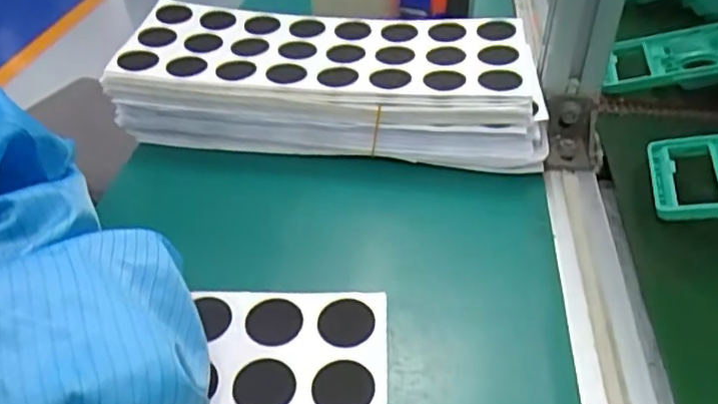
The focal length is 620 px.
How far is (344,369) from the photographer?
31.0 centimetres

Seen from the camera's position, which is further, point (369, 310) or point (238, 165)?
point (238, 165)

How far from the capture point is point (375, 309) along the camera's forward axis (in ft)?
1.10

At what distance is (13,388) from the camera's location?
0.19 m

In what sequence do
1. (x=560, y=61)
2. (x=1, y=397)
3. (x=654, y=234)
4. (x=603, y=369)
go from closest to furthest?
(x=1, y=397), (x=603, y=369), (x=654, y=234), (x=560, y=61)

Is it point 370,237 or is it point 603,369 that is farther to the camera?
point 370,237

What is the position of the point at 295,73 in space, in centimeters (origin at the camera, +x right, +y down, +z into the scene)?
(-4.5, -9.1, 44.0)

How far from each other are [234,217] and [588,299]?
247 millimetres

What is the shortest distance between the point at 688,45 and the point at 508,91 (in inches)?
9.95

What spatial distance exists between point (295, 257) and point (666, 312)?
251 millimetres

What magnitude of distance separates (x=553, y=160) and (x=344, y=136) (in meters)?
0.15

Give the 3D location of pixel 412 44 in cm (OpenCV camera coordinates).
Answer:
(4.1, -12.2, 48.2)

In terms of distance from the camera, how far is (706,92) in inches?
21.44

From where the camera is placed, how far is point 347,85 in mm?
431

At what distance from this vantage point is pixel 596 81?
0.47 metres

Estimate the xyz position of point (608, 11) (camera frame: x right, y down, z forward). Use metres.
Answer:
(0.175, -0.134, 0.441)

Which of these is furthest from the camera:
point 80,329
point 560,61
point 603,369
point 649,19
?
point 649,19

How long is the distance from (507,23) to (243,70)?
0.21 metres

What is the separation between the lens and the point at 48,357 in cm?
20.2

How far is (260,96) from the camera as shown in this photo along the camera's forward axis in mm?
435

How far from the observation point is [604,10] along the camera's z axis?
442mm

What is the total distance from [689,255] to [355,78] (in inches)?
9.88

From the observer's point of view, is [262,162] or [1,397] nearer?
[1,397]
